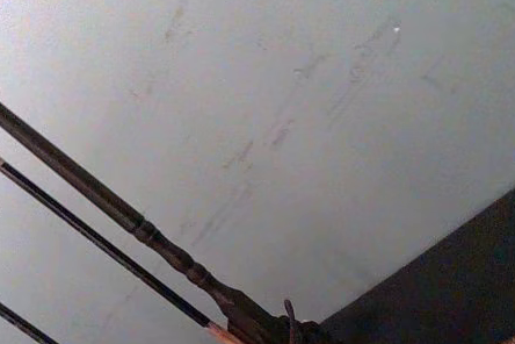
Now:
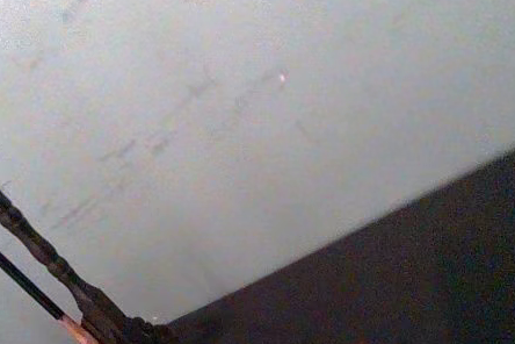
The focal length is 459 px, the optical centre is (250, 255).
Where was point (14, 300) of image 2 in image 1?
[171, 320]
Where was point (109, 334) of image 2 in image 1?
[257, 336]
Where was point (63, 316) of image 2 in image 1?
[209, 323]
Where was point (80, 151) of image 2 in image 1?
[204, 164]
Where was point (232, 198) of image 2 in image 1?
[364, 177]
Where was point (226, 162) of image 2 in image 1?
[351, 139]
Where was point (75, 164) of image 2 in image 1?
[202, 177]
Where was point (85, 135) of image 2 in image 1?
[205, 146]
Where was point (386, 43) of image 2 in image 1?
out of view
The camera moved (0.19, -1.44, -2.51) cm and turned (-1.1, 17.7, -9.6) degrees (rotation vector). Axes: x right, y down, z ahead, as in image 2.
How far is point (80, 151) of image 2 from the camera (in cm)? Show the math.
Match in image 1: (204, 164)
Lens distortion: small
With the camera's turn undone = (204, 164) rotated by (1.1, -17.7, 9.6) degrees = (70, 128)
Parallax in y = 128 - 151 = -23 px
Pixels from centre = 128 - 255 = -127 px
Depth = (focal length * move down - pixels from centre * move ahead) / parallax = (459 * (-1.44) - (-127) * (-2.51)) / (-23) = (-660.96 - 318.77) / (-23) = -979.73 / (-23) = 42.6 cm
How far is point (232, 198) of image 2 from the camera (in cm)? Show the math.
Match in image 1: (364, 177)
Lens distortion: small
With the camera's turn undone = (364, 177) rotated by (1.1, -17.7, 9.6) degrees = (232, 178)
Parallax in y = 178 - 198 = -20 px
Pixels from centre = 178 - 255 = -77 px
Depth = (focal length * move down - pixels from centre * move ahead) / parallax = (459 * (-1.44) - (-77) * (-2.51)) / (-20) = (-660.96 - 193.27) / (-20) = -854.23 / (-20) = 42.7 cm
